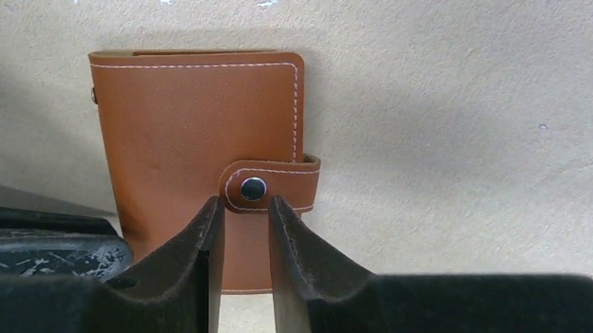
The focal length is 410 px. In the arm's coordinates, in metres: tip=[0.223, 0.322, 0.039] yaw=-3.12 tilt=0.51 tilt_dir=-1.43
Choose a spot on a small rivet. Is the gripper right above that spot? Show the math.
Small rivet: at (252, 188)
Spot straight below the gripper: (248, 187)
Gap right in the image ≈ 0.001 m
Gap up in the image ≈ 0.000 m
Image right, in the arm's axes = (cos(yaw), sin(yaw)) = (cos(-3.12), sin(-3.12)) = (-1.000, -0.022)
Image up, in the arm's axes = (-sin(yaw), cos(yaw)) = (0.022, -1.000)
Move = gap right × image right + gap up × image up = 0.001 × (-1.000, -0.022) + 0.000 × (0.022, -1.000) = (-0.001, 0.000) m
Target = tip + move = (0.223, 0.322) + (-0.001, 0.000) = (0.222, 0.322) m
Distance to move = √((-0.001)² + 0.000²) = 0.001 m
Lined up (within 0.02 m)? 0.001 < 0.02, so yes
